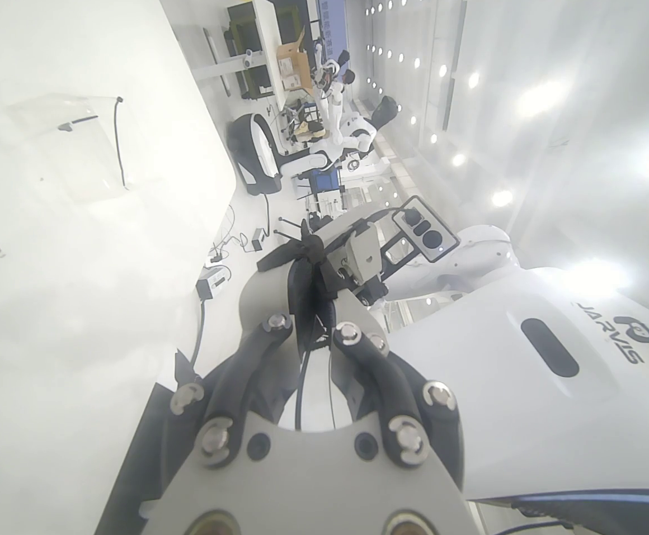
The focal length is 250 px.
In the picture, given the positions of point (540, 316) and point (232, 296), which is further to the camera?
point (232, 296)

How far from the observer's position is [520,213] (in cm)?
408.9

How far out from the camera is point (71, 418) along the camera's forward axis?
0.220 meters

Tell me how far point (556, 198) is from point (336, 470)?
192.47 inches

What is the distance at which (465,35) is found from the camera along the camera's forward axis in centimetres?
429.1

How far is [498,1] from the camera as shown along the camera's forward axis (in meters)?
3.692

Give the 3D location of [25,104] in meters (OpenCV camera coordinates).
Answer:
(-0.274, -0.149, 0.223)

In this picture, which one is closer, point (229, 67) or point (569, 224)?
point (229, 67)

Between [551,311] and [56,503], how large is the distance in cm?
51.7

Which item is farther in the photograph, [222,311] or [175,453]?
[222,311]

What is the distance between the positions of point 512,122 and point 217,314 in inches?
194.60

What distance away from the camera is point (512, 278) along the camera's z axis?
1.213ft

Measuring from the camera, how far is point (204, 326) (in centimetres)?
147.9

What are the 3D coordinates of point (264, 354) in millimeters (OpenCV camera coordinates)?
(-21, 30, 86)

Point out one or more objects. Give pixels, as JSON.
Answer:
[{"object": "spare black zip tie", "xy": [118, 142]}]

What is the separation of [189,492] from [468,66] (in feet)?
20.031

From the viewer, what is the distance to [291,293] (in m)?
0.119

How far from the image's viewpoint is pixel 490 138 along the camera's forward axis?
4.303m
